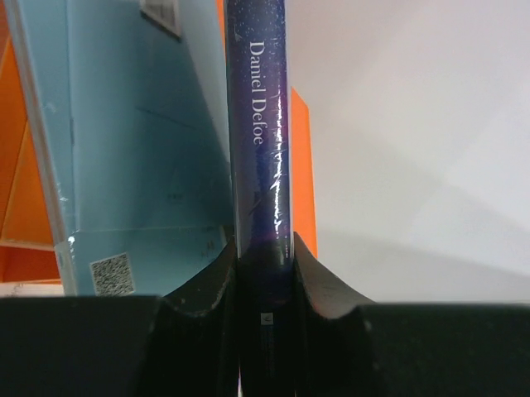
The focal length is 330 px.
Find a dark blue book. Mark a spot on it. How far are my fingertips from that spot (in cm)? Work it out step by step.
Where the fingertips would meet: pixel (266, 240), depth ≈ 14.9 cm
Dark blue book: pixel (257, 57), depth ≈ 9.7 cm
Ahead = object depth - fingertip depth = 9.7 - 14.9 = -5.2 cm
Right of the fingertips ≈ -0.2 cm
Down from the fingertips ≈ -6.1 cm
Distance = √(ahead² + right² + down²) = √((-5.2)² + (-0.2)² + (-6.1)²) = 8.0 cm
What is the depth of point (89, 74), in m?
0.148
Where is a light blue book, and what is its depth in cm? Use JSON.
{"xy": [126, 91], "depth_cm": 16.7}
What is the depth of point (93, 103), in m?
0.148
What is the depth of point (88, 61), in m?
0.148
